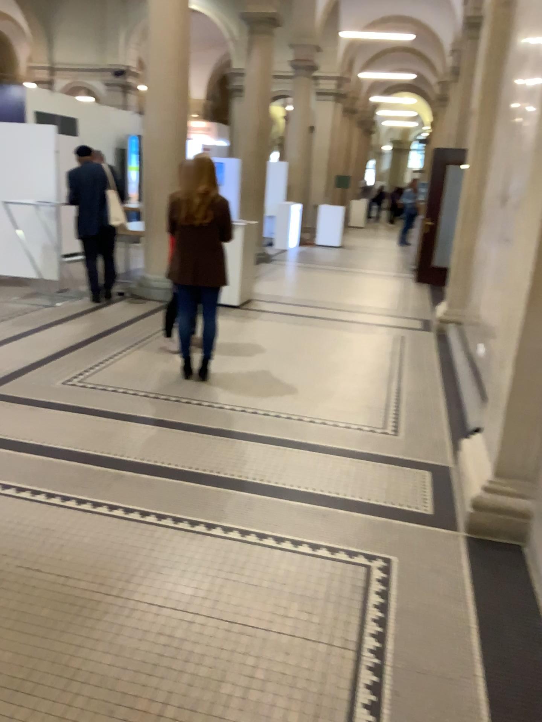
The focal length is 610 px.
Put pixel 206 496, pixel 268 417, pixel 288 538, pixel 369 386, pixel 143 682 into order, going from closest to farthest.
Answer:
pixel 143 682 → pixel 288 538 → pixel 206 496 → pixel 268 417 → pixel 369 386

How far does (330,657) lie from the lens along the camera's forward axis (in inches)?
80.3

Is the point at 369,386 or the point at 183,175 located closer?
the point at 183,175

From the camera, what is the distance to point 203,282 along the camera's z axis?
4.41m

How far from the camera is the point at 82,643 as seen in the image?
6.61ft

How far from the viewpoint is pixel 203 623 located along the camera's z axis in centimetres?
214

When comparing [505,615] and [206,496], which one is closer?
[505,615]

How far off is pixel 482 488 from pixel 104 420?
89.0 inches

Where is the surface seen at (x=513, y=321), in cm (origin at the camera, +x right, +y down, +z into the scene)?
(110, -17, 276)

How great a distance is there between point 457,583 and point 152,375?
9.26 ft

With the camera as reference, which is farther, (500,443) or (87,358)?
(87,358)

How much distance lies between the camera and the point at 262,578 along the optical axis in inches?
94.8

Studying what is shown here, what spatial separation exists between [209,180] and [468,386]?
252 cm

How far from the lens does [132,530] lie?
2658 millimetres

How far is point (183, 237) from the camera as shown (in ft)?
14.1

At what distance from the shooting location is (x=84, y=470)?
3150 mm

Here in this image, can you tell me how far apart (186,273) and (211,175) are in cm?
72

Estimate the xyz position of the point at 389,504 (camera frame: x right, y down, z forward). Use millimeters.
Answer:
(588, 731, 3035)

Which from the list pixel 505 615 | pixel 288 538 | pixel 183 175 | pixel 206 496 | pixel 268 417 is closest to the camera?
pixel 505 615

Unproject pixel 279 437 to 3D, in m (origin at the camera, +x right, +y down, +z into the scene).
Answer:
(0.04, 0.48, 3.72)

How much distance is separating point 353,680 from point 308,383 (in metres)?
2.85

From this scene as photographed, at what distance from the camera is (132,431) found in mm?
3658

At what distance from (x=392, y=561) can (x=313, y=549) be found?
1.11 ft
